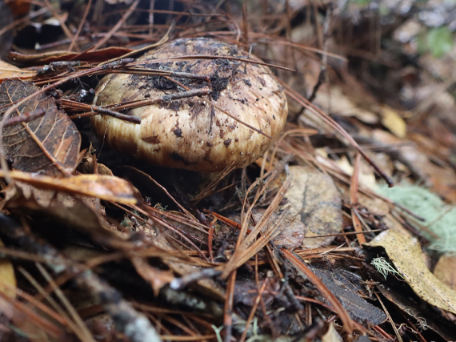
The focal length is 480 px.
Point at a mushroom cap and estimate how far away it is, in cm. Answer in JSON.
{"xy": [195, 116], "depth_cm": 19.0}
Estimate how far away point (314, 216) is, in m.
0.221
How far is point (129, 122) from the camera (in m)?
0.190
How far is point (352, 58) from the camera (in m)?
0.425
